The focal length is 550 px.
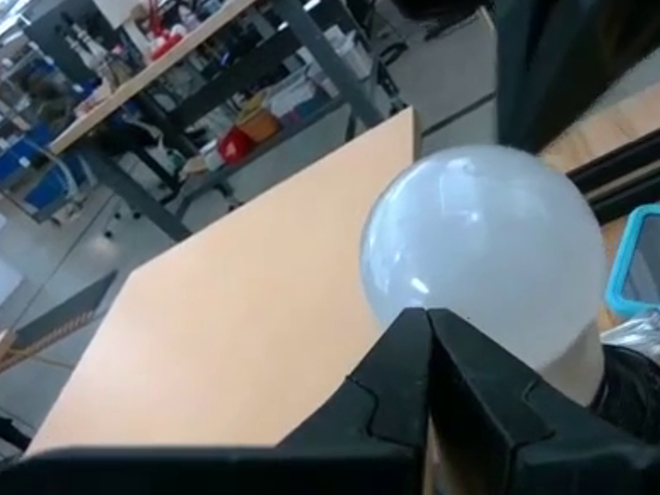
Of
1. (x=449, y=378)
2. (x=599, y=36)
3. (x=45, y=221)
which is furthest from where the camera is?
(x=45, y=221)

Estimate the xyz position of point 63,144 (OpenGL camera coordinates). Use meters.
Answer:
(-1.133, 0.443, -2.450)

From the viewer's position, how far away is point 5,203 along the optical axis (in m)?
5.727

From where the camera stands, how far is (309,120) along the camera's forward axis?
2.541m

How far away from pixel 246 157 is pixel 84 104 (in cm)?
73.0

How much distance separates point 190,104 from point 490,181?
3.028 meters

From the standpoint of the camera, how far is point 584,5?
0.139m

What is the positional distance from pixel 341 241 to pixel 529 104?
2.012ft

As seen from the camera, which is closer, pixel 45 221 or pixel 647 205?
pixel 647 205

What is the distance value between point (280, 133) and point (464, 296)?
2.564 m

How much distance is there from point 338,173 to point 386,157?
10.2cm

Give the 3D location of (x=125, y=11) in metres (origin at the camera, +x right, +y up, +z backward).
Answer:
(-0.831, 0.966, -2.302)

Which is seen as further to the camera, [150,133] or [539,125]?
[150,133]

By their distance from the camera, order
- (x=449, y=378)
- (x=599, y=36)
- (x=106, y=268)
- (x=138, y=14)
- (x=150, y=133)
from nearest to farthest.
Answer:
(x=449, y=378), (x=599, y=36), (x=138, y=14), (x=150, y=133), (x=106, y=268)

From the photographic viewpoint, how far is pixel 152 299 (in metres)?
1.043

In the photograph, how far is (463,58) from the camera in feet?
9.614

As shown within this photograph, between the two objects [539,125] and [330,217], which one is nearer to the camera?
[539,125]

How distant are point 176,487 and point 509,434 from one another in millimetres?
39

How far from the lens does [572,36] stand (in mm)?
139

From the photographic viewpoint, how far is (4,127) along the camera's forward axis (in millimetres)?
5484

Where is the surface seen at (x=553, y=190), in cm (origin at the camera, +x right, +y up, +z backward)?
(4.8, 1.2, -11.5)

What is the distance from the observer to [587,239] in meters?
0.113

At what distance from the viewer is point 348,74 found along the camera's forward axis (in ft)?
7.123
